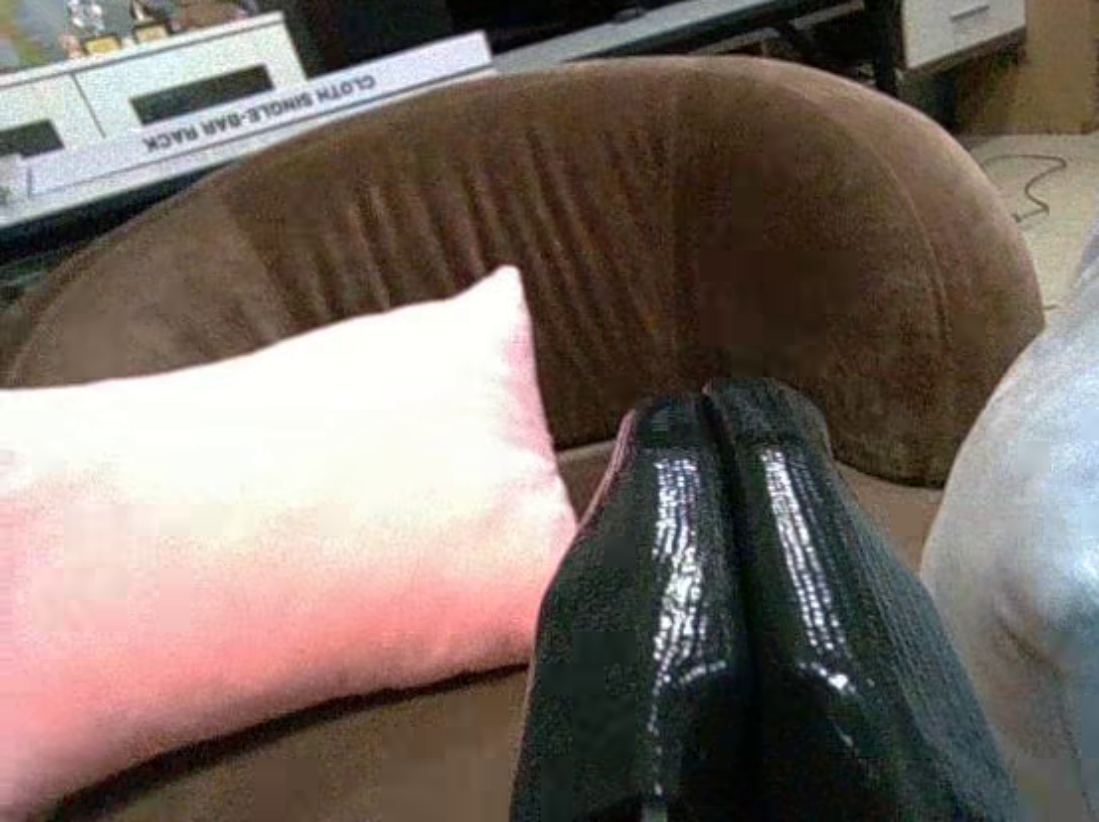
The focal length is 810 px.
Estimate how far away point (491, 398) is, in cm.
55.4
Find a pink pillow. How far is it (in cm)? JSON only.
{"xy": [324, 515], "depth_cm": 50.4}
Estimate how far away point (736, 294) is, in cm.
71.6
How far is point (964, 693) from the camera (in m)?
0.061
